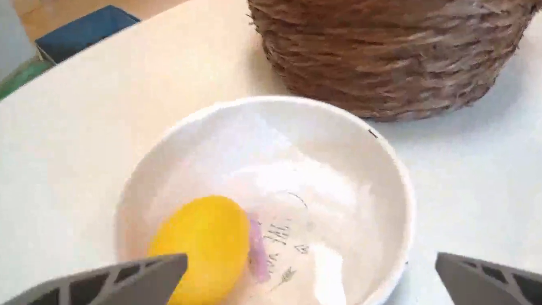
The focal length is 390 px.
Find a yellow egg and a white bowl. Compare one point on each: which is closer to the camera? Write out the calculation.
Yellow egg: at (209, 230), depth ≈ 16.2 cm
White bowl: at (327, 189), depth ≈ 22.1 cm
Compare the depths: 16.2 < 22.1
Closer to the camera: yellow egg
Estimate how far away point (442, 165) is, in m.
0.25
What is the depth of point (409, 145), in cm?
26.7
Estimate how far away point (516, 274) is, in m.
0.09
